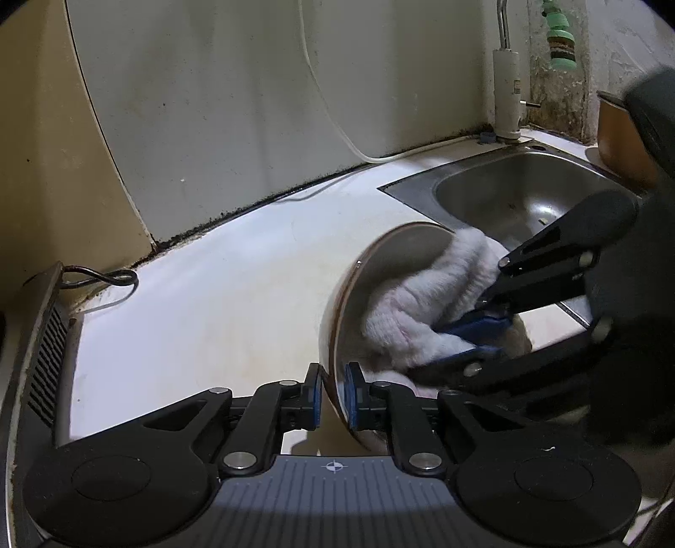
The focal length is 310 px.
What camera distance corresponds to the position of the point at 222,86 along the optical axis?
30.4cm

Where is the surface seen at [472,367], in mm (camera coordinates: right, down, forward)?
(62, 34, 130)

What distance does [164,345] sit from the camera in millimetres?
263

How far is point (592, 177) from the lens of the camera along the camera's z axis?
0.41 metres

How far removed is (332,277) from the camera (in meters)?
0.29

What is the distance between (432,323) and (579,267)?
81mm

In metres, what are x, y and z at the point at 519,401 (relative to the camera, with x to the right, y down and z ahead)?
(0.071, 0.041, 0.101)

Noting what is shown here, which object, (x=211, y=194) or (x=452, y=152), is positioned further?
(x=452, y=152)

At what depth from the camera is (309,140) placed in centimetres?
40.4

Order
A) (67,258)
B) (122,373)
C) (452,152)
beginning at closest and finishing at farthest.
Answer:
(122,373) → (67,258) → (452,152)

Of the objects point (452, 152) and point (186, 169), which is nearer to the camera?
point (186, 169)

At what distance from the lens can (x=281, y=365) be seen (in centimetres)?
23.1

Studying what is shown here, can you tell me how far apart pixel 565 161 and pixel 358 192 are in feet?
1.39

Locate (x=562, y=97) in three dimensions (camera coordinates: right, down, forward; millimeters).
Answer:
(511, -437, 461)

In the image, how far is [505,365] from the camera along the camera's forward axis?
0.11m

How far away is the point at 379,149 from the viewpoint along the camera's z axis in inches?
18.29

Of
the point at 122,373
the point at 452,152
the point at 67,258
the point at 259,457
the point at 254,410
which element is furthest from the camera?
the point at 452,152

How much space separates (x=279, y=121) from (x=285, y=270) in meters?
0.21

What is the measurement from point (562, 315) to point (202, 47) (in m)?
0.46

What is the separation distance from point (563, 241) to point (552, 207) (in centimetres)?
51.8

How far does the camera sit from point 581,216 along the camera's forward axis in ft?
0.39

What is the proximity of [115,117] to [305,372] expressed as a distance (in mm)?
349

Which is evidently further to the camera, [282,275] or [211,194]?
[211,194]
